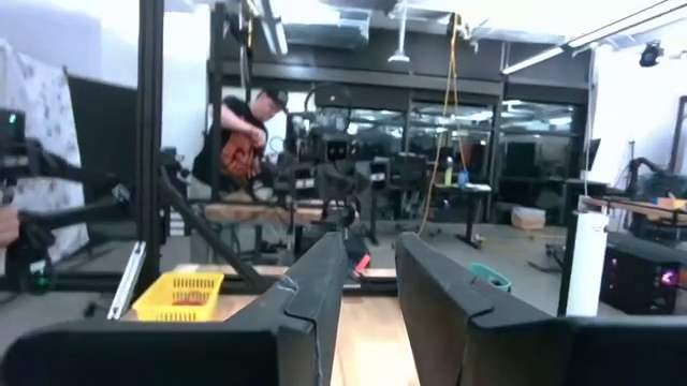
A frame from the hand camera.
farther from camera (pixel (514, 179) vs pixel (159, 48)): Pixel (514, 179).
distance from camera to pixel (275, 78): 4.33 m.
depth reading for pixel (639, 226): 3.35 m.
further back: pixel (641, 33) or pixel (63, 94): Pixel (641, 33).
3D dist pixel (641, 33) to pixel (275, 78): 4.28 m.
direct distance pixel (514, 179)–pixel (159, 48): 5.01 m.
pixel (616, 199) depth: 3.38 m.
